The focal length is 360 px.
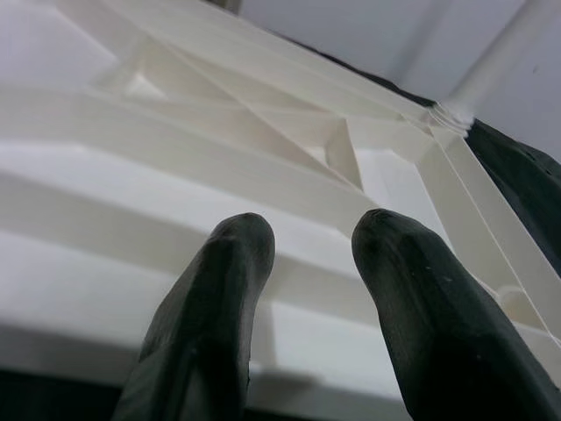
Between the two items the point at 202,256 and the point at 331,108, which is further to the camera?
the point at 331,108

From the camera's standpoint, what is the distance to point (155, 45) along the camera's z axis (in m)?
0.225

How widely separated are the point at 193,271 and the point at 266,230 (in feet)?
0.149

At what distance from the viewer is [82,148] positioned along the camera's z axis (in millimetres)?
146

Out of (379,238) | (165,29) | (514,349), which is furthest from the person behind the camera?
(165,29)

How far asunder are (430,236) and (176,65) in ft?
0.659

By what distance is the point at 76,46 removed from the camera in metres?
0.208

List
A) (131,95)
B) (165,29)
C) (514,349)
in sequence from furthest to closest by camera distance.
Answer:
(165,29) > (131,95) > (514,349)

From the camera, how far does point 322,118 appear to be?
0.251 metres

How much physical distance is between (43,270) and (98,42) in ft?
0.552

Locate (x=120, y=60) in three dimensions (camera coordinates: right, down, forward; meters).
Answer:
(-0.100, -0.090, 0.213)

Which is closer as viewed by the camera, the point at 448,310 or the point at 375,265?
the point at 448,310

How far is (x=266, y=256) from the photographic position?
106 millimetres

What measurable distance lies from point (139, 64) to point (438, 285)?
221 mm

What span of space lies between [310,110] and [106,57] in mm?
134

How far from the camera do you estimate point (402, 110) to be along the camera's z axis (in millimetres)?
305

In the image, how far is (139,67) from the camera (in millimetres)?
220

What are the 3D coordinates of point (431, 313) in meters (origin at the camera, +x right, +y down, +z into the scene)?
(0.025, 0.018, 0.061)

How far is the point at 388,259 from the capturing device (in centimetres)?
7.6

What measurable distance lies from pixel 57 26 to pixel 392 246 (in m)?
0.241

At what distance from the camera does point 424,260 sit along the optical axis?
0.068 m

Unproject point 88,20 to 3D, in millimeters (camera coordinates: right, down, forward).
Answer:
(-124, -119, 221)

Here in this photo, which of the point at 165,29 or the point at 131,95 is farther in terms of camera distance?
the point at 165,29
